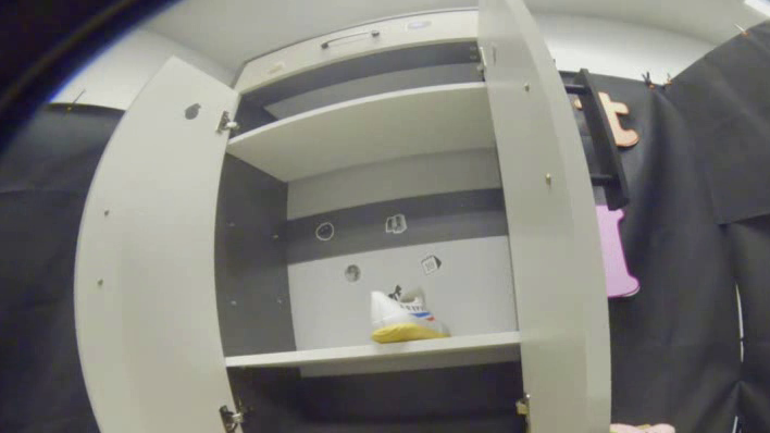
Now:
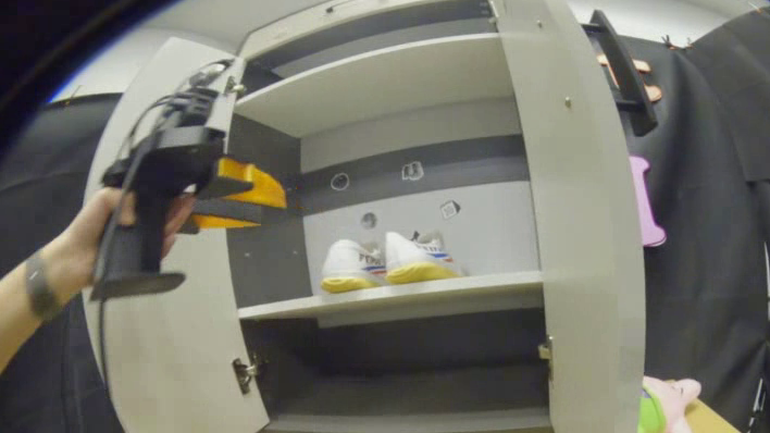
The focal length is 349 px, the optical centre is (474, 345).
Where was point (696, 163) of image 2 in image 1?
[669, 210]
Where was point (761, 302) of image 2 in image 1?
[734, 344]
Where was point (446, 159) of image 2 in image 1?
[428, 213]
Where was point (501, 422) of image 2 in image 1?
out of view
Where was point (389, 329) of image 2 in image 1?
[370, 379]
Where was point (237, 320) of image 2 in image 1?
[224, 367]
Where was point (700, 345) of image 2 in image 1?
[674, 390]
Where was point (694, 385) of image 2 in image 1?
[668, 429]
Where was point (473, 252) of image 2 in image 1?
[453, 310]
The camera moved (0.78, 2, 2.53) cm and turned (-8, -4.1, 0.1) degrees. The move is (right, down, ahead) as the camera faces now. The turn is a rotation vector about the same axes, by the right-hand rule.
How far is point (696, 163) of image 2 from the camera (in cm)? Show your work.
Same point in image 1: (669, 210)
Lens distortion: too large to triangulate
Estimated depth ≈ 75.8 cm
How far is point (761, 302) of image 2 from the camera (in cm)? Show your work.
Same point in image 1: (734, 344)
Lens distortion: too large to triangulate
Estimated depth ≈ 81.3 cm
